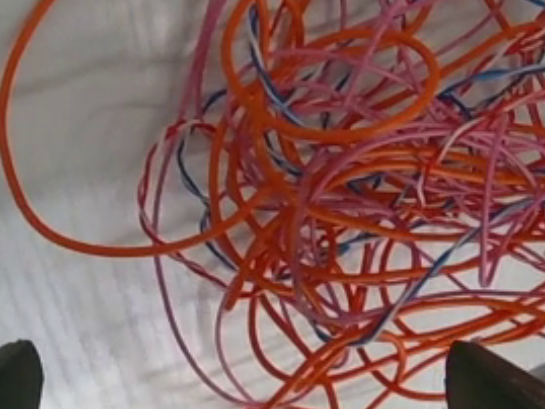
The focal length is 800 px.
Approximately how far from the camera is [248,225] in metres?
0.175

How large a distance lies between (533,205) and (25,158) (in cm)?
10.6

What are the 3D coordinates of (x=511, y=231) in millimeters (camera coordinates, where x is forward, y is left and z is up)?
(176, -52, -6)

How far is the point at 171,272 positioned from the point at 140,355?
0.024m

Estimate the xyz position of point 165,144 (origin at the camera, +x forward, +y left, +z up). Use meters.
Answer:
(0.166, 0.024, 0.012)

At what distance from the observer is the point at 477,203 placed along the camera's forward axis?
0.172 meters

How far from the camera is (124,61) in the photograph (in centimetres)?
15.3

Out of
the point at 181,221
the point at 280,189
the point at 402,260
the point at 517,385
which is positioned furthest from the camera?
the point at 402,260

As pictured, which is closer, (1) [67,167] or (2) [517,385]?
(2) [517,385]

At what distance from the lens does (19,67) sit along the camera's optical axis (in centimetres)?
14.4

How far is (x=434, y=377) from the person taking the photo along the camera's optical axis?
0.250 m

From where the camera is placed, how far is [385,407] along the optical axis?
0.246 metres

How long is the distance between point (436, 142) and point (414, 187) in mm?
12

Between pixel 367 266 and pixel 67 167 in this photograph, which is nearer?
pixel 67 167

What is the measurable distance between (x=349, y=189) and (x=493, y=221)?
32 mm

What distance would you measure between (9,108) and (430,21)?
95 mm

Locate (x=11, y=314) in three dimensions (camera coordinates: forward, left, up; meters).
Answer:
(0.165, 0.057, -0.024)

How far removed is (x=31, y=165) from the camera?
153mm

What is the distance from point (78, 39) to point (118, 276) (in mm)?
54

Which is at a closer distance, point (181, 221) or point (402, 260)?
point (181, 221)

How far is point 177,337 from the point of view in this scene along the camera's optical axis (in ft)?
0.618

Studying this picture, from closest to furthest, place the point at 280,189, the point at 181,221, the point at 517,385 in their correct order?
the point at 517,385, the point at 280,189, the point at 181,221

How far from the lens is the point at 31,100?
147 millimetres
